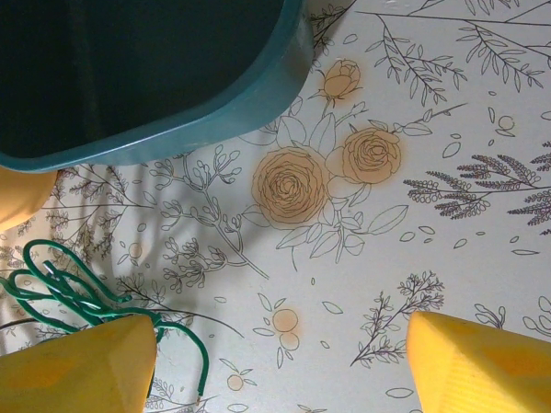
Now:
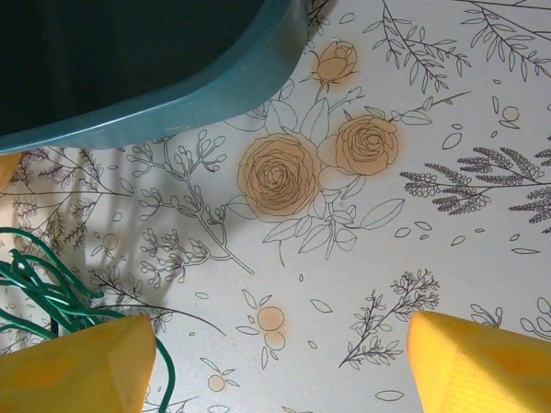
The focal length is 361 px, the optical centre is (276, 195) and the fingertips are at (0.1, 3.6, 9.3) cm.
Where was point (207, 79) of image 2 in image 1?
[221, 103]
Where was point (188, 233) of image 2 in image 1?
[206, 241]
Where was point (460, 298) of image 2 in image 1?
[464, 298]
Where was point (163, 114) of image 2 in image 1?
[182, 132]
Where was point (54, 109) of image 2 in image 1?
[85, 132]
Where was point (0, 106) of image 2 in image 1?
[37, 129]
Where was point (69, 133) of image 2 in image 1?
[99, 153]
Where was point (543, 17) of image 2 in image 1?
[533, 32]
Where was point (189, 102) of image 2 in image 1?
[206, 122]
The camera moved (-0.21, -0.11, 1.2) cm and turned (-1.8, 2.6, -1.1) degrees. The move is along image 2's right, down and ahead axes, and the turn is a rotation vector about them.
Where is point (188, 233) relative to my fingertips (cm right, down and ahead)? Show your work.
Match in image 1: (206, 241)
Lens distortion: small
With the camera's turn undone = (206, 241) rotated by (1.8, -2.6, 1.1) degrees = (188, 228)
Shift in y = 228 - 233 = -5 px, too small to triangulate
Depth ≈ 17.6 cm
Right of the camera = (x - centre x) · depth / focal length = (188 - 276) · 17.6 / 361 = -4.3 cm
Down from the camera = (y - centre y) · depth / focal length = (233 - 195) · 17.6 / 361 = 1.9 cm
From the fingertips = (right, down, depth) - fingertips = (-4.3, 1.9, 17.6) - (0.1, 3.6, 9.3) = (-4.4, -1.7, 8.3) cm
Between the fingers? no
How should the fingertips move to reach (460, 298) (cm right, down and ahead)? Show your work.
Match in image 1: (464, 298)
Lens distortion: small
With the camera's turn undone = (464, 298) rotated by (1.8, -2.6, 1.1) degrees = (440, 287)
Shift in x = 440 - 460 = -20 px
Pixels from centre = 440 - 276 = 164 px
Depth = (focal length · move right - pixels from centre · move ahead) / shift = (361 · (-0.21) - 164 · 1.2) / (-20) = (-75.81 - 196.8) / (-20) = -272.61 / (-20) = 13.6 cm
Right of the camera = (x - centre x) · depth / focal length = (460 - 276) · 13.6 / 361 = 6.9 cm
Down from the camera = (y - centre y) · depth / focal length = (298 - 195) · 13.6 / 361 = 3.9 cm
From the fingertips = (right, down, depth) - fingertips = (6.9, 3.9, 13.6) - (0.1, 3.6, 9.3) = (6.8, 0.3, 4.3) cm
Between the fingers? no
